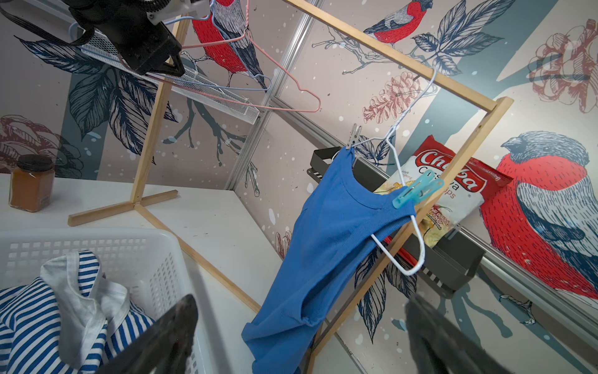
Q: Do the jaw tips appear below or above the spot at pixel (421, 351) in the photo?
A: The jaw tips appear above the spot at pixel (421, 351) in the photo.
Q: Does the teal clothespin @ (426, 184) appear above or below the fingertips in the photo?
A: The teal clothespin @ (426, 184) appears above the fingertips in the photo.
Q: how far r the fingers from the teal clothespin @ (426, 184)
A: My estimate: 8.1in.
